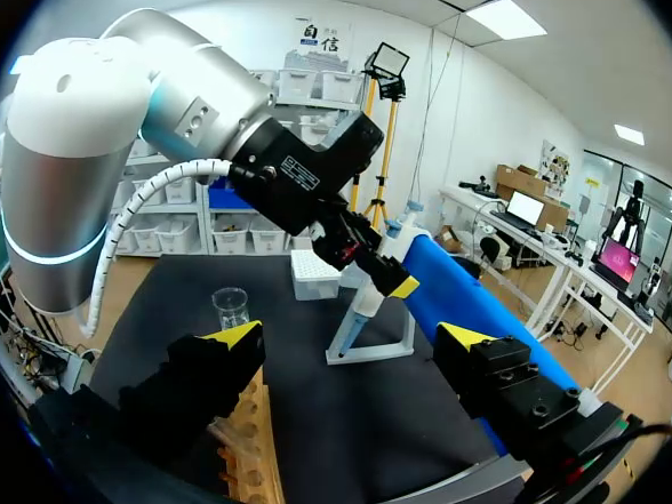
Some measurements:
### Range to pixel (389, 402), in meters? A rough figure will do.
Roughly 0.33 m.

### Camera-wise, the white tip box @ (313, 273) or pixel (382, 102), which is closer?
The white tip box @ (313, 273) is closer.

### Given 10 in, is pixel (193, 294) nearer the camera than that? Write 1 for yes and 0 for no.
0

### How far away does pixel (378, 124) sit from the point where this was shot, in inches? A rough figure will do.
Depth: 82 in.

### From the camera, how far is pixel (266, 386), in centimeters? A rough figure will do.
Pixel (266, 386) sits about 32 cm away.

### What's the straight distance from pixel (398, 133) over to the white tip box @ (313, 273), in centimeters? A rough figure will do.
Roughly 218 cm in a straight line.

